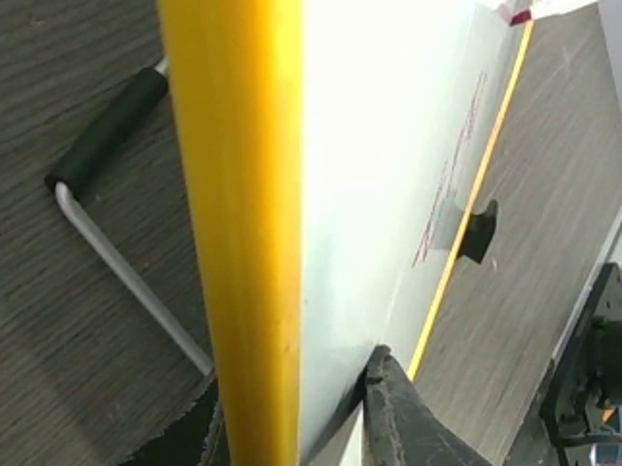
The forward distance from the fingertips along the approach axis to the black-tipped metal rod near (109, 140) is 4 inches.
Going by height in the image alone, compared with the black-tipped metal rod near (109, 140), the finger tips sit lower.
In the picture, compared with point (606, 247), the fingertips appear lower.
